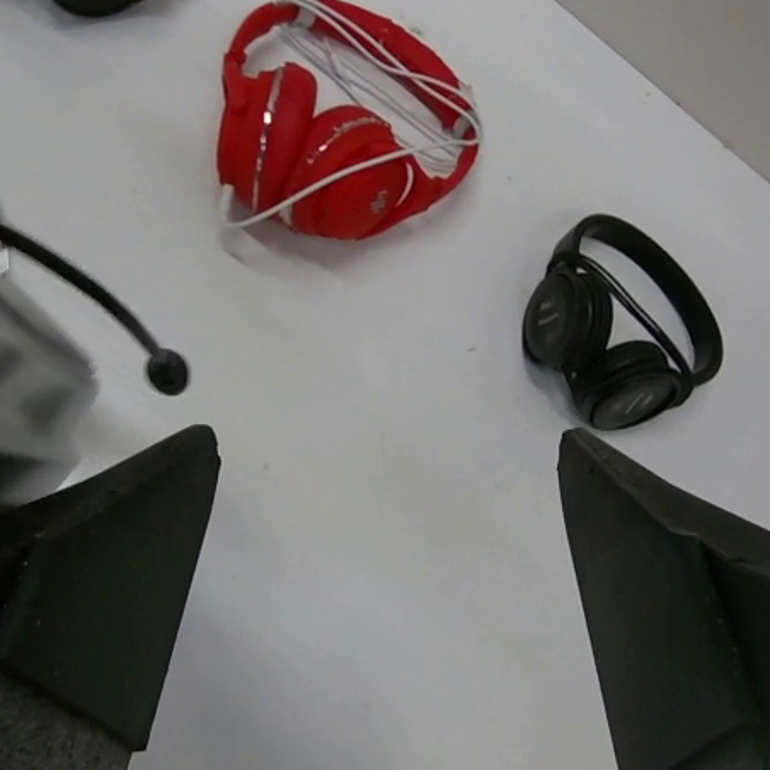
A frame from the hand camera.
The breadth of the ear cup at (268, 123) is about 4.9 cm.
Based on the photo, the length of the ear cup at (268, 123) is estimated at 8.0 cm.
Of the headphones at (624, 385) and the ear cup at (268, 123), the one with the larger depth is the headphones.
